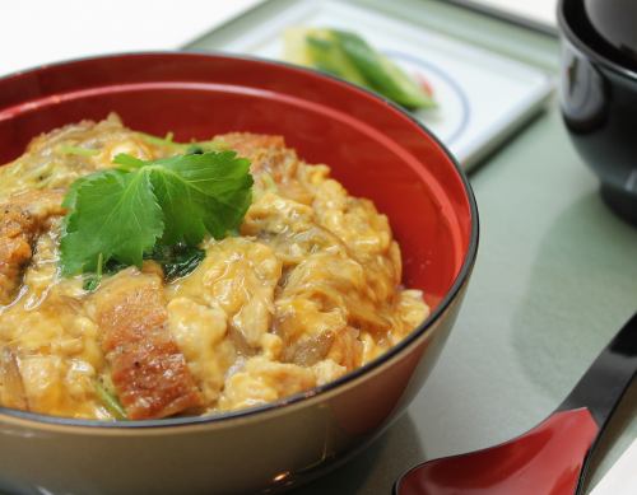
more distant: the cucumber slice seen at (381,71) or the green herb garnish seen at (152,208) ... cucumber slice
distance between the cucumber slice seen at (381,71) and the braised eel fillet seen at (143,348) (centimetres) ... 18.9
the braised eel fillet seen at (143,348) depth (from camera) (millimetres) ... 300
